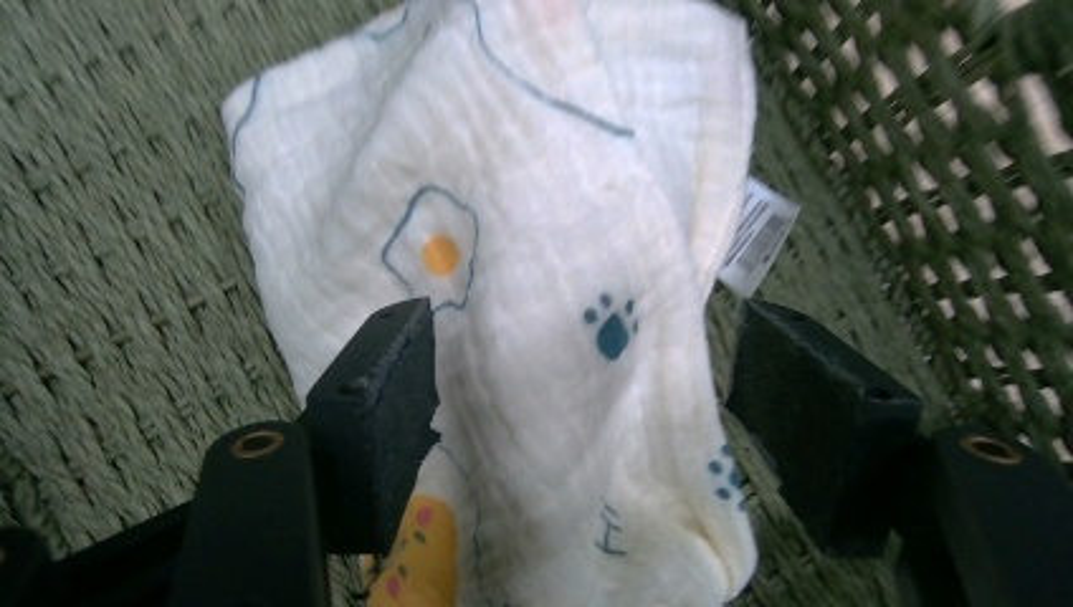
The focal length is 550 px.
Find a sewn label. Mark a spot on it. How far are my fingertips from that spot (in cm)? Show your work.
Where the fingertips would meet: at (583, 340), depth ≈ 11.4 cm
Sewn label: at (770, 213), depth ≈ 17.7 cm
Forward = object depth - fingertip depth = 17.7 - 11.4 = 6.3 cm
Right of the fingertips ≈ 6.6 cm
Down from the fingertips ≈ -3.7 cm
Total distance = sqrt(forward^2 + right^2 + down^2) = sqrt(6.3^2 + 6.6^2 + (-3.7)^2) = 9.8 cm
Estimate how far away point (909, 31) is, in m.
0.131
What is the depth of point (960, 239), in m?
0.147
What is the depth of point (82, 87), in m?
0.155
